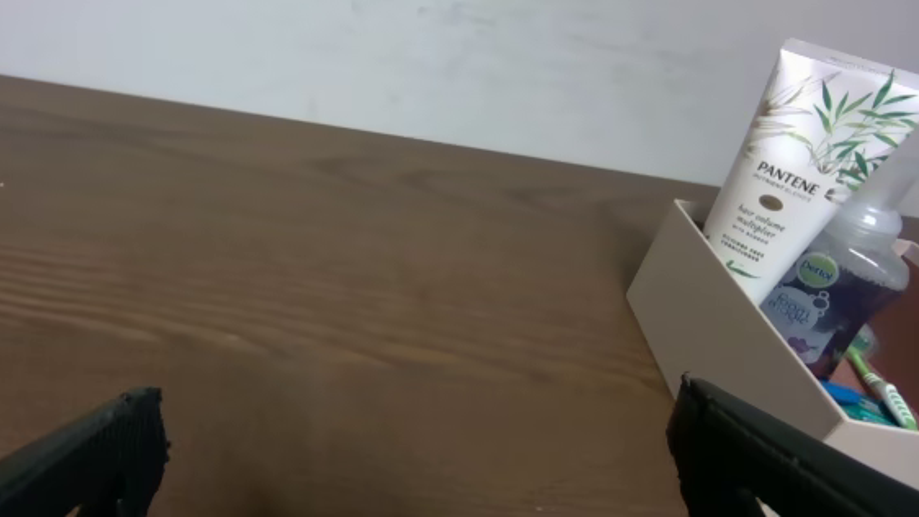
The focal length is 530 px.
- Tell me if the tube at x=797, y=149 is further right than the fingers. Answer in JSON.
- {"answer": true}
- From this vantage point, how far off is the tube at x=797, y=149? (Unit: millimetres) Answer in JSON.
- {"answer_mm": 297}
